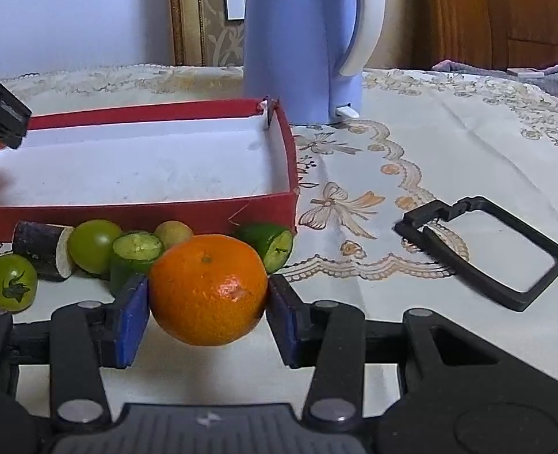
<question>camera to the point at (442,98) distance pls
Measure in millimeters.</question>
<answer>576</answer>
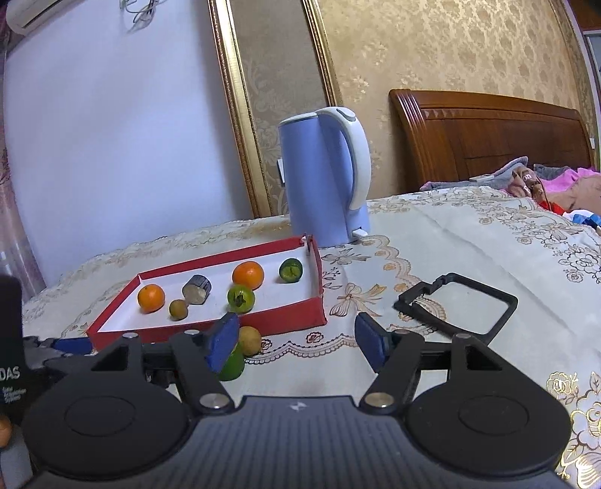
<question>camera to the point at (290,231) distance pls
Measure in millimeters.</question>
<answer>607</answer>
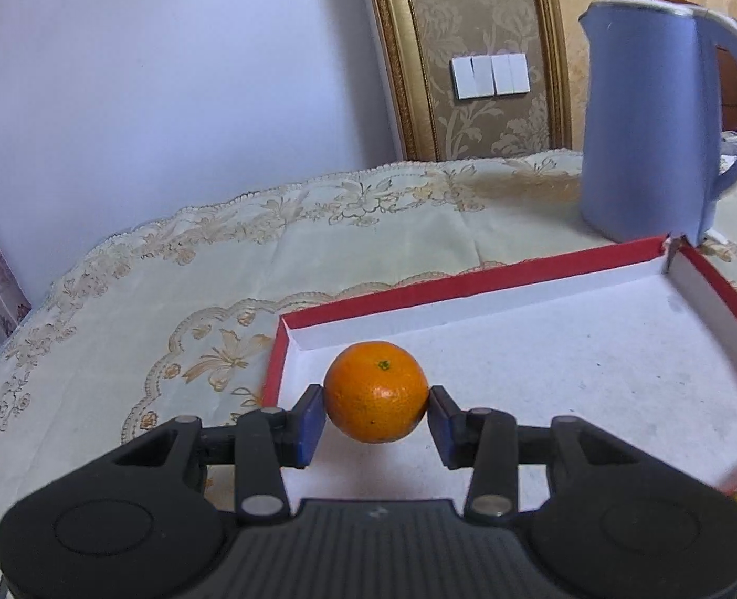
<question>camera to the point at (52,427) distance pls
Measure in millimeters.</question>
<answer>266</answer>
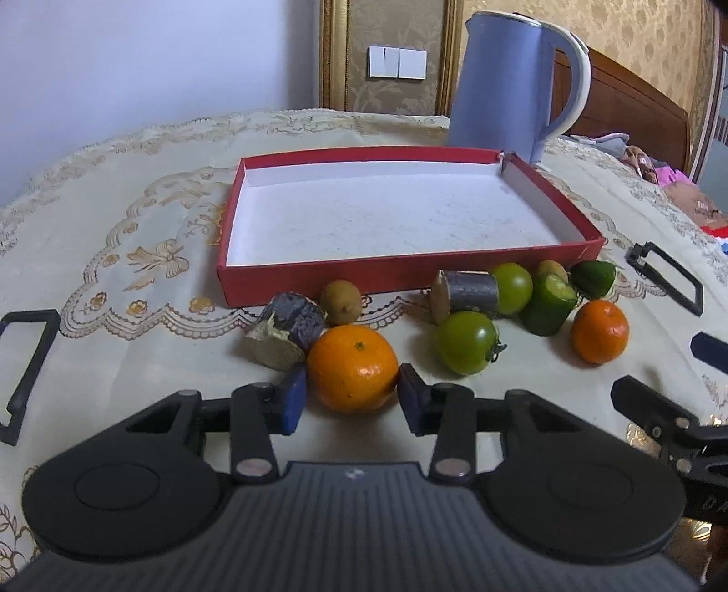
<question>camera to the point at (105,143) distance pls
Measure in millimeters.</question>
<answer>551</answer>
